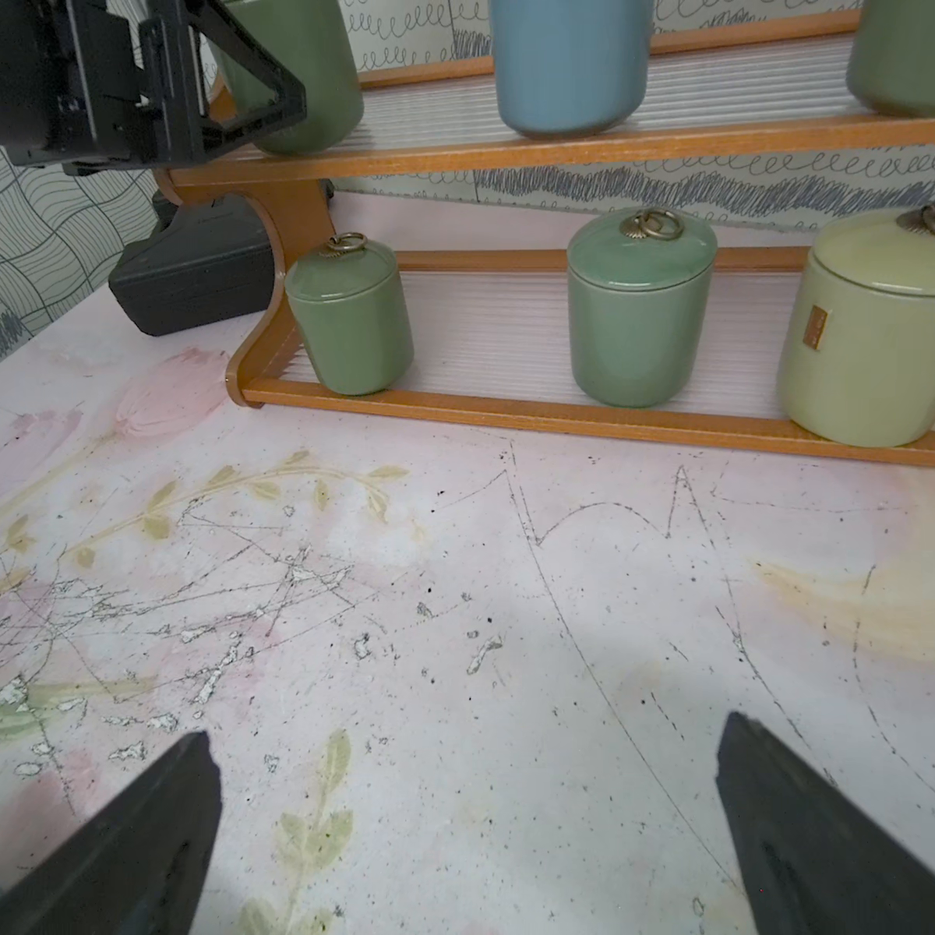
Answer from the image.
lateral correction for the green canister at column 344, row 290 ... left
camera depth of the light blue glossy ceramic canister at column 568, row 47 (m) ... 0.23
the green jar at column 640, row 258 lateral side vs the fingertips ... right
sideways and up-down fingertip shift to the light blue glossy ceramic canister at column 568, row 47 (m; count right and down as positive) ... 0.04, -0.13
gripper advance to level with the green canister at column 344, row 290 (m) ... 0.27
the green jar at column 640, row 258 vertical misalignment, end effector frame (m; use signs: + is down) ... -0.05
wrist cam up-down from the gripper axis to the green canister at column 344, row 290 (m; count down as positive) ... -0.03
